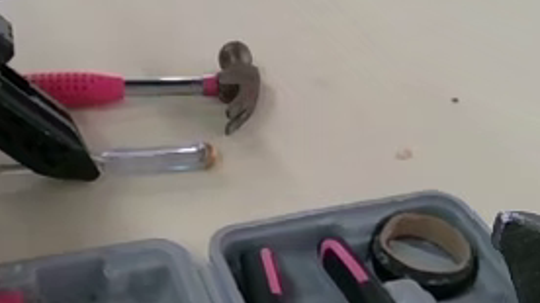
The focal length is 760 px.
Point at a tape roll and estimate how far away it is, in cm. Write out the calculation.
Location: (423, 227)
Endpoints: (375, 236), (477, 270)
Apparent span = sqrt((477 - 375)^2 + (270 - 236)^2) = 108 px
True span ≈ 4.2 cm
Depth = focal length * true span / apparent span = 760 * 4.2 / 108 = 29.6 cm
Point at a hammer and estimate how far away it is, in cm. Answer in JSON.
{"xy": [235, 85], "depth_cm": 41.5}
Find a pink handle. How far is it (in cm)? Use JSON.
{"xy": [79, 90], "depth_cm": 42.1}
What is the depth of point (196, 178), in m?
0.378
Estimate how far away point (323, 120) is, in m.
0.422
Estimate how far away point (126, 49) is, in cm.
48.1
